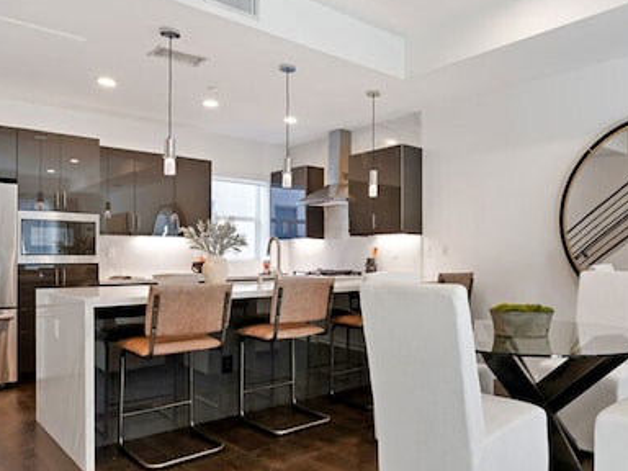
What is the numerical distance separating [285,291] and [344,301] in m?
1.04

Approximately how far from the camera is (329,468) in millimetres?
2775

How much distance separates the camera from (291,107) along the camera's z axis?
5533 millimetres

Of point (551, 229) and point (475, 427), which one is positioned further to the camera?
point (551, 229)

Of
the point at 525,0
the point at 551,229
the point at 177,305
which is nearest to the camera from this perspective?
the point at 177,305

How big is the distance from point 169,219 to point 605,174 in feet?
15.1

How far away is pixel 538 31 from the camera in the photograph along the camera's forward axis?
11.4ft

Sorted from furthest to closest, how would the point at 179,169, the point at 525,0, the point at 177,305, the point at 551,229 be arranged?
the point at 179,169 → the point at 551,229 → the point at 525,0 → the point at 177,305

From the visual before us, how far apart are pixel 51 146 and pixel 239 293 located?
2994 mm

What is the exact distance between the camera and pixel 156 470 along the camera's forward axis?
283 centimetres

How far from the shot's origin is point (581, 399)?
2.79m

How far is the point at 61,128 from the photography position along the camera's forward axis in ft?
19.2

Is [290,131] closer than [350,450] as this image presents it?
No

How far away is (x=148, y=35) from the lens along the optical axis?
3.74 m

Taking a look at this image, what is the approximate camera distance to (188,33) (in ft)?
12.1

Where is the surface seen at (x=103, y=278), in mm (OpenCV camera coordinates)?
(-2273, 480, 5977)

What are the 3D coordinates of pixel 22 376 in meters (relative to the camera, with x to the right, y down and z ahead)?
(-2.63, 1.29, 5.02)

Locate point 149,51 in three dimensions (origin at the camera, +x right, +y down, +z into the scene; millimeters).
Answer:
(-1202, -1361, 4058)

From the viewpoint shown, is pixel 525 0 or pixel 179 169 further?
pixel 179 169

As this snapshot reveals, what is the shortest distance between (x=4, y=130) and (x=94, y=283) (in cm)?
160

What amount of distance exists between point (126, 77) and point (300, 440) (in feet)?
11.1

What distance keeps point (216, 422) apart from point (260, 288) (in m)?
0.95

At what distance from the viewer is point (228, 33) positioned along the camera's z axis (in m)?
3.66
